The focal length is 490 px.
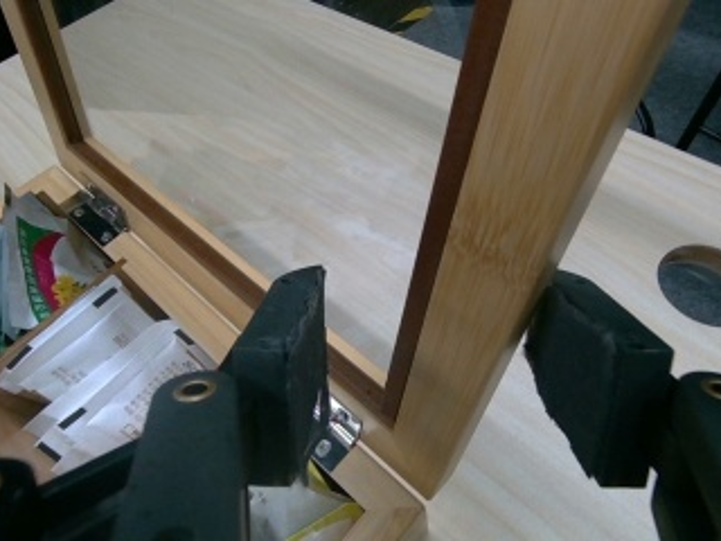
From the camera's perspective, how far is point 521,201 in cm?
7.4

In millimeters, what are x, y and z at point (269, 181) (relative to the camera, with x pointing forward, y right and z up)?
(322, -59, 58)

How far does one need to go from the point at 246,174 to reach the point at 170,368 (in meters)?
0.17

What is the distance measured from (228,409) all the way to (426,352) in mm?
55

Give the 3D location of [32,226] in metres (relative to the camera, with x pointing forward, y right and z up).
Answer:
(0.225, -0.146, 0.020)

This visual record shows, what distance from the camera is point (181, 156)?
346mm

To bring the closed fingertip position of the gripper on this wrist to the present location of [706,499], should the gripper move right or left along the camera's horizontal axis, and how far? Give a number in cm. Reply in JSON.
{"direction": "right", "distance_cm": 2.4}

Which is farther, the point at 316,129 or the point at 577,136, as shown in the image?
the point at 316,129

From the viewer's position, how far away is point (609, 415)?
68mm

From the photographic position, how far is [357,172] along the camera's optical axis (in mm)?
317

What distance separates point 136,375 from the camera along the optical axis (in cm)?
18.7

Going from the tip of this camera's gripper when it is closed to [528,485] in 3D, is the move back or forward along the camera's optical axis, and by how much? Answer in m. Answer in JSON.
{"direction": "forward", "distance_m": 0.093}

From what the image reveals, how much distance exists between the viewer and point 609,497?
0.20 meters

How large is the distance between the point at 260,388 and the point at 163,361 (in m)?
0.13

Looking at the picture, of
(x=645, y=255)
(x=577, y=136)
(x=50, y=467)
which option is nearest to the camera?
(x=577, y=136)

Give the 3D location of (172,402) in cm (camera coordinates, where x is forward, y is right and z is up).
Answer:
(6.6, -2.5, -1.7)

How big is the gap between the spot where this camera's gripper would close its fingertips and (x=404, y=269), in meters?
0.16

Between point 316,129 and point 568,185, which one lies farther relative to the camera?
point 316,129

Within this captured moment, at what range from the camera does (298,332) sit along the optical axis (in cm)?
7.7

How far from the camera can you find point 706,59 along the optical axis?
1.24 m

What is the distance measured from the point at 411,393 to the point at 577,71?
83 mm

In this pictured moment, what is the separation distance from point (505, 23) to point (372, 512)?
0.13 metres

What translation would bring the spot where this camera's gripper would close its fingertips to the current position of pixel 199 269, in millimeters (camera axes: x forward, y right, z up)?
(68, -72, 7)

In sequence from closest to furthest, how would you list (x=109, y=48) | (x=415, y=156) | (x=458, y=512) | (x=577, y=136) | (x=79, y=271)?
(x=577, y=136) → (x=458, y=512) → (x=79, y=271) → (x=415, y=156) → (x=109, y=48)

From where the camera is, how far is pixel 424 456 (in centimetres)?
13.1

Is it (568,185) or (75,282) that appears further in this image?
(75,282)
